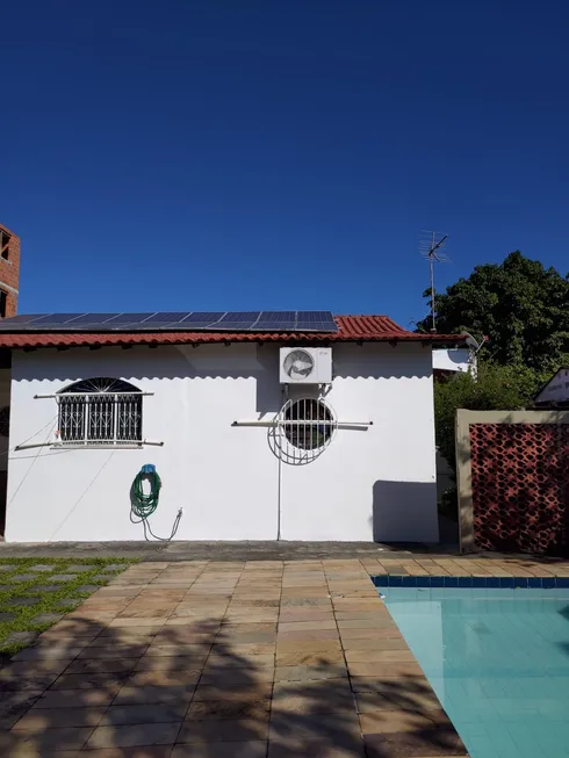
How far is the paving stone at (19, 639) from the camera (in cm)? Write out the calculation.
Edge pixels: (3, 638), (35, 637)
True size ≈ 28.3 cm
Apparent size = sqrt((35 - 3)^2 + (638 - 637)^2) = 32 px
Focal length ≈ 510 px
Distance from the camera = focal length * true size / apparent size = 510 * 28.3 / 32 = 451.0 cm
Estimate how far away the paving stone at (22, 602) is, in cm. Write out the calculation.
Edge pixels: (5, 602), (39, 600)
True size ≈ 39.0 cm
Apparent size = sqrt((39 - 5)^2 + (602 - 600)^2) = 34 px
Distance from the camera = focal length * true size / apparent size = 510 * 39.0 / 34 = 585.0 cm
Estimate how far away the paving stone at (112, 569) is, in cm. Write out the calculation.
Edge pixels: (103, 569), (125, 568)
True size ≈ 32.2 cm
Apparent size = sqrt((125 - 103)^2 + (569 - 568)^2) = 22 px
Distance from the camera = focal length * true size / apparent size = 510 * 32.2 / 22 = 746.5 cm
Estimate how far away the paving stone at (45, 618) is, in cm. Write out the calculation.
Edge pixels: (31, 619), (62, 617)
True size ≈ 31.4 cm
Apparent size = sqrt((62 - 31)^2 + (619 - 617)^2) = 31 px
Distance from the camera = focal length * true size / apparent size = 510 * 31.4 / 31 = 516.6 cm
